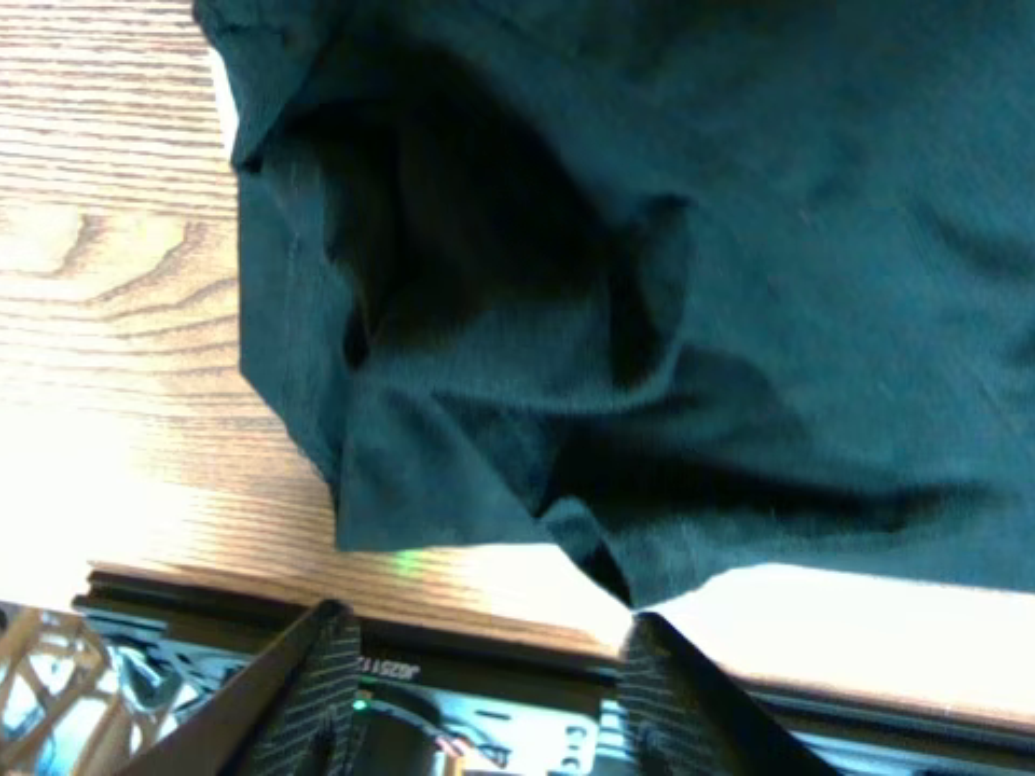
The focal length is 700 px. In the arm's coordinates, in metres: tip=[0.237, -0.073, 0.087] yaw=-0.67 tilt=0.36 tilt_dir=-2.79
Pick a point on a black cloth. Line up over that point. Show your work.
Black cloth: pixel (714, 266)
Where the gripper would land: (557, 328)
Offset right in the picture: about 0.032 m
Offset up in the picture: about 0.003 m
Picture right, in the arm's axes = (cos(yaw), sin(yaw)) = (cos(-0.67), sin(-0.67)) = (0.784, -0.621)
Picture up, in the arm's axes = (-sin(yaw), cos(yaw)) = (0.621, 0.784)
Move = offset right * picture right + offset up * picture up = 0.032 * (0.784, -0.621) + 0.003 * (0.621, 0.784) = (0.027, -0.018) m
New position = tip + move = (0.237, -0.073) + (0.027, -0.018) = (0.264, -0.091) m
Length of the move = sqrt(0.027^2 + (-0.018)^2) = 0.032 m
Lined up before the move (within 0.02 m)? 0.032 >= 0.02, so no
